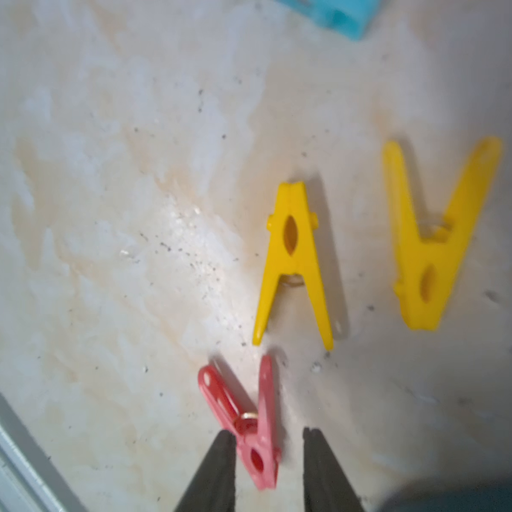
If objects in the photo were listed from top to bottom, which of the red clothespin near (249,425) or the yellow clothespin near (292,249) would come earlier? Answer: the yellow clothespin
If a level laser beam moves downward across the image from its top, which of the red clothespin near (249,425) or the yellow clothespin near (292,249) does it cross first? Answer: the yellow clothespin
